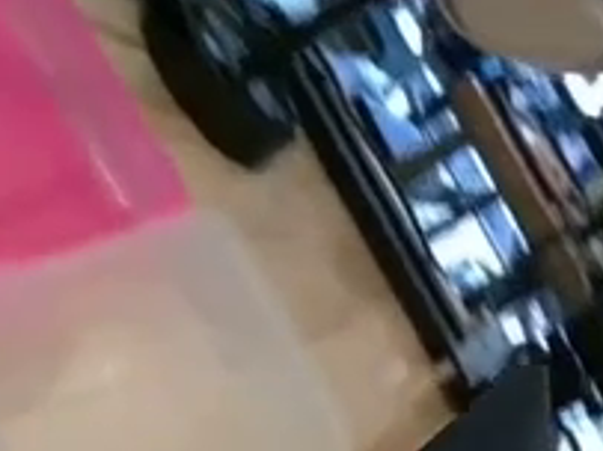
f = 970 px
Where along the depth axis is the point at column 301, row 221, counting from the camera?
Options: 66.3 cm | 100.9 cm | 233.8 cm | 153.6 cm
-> 66.3 cm
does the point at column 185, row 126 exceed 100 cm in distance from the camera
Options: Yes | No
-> No
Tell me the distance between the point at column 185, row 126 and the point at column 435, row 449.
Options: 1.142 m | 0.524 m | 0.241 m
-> 0.524 m
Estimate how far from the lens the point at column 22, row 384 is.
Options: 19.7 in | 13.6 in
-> 13.6 in
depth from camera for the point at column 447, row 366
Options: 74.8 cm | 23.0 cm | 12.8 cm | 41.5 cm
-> 74.8 cm
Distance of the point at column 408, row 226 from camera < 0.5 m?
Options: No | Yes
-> No
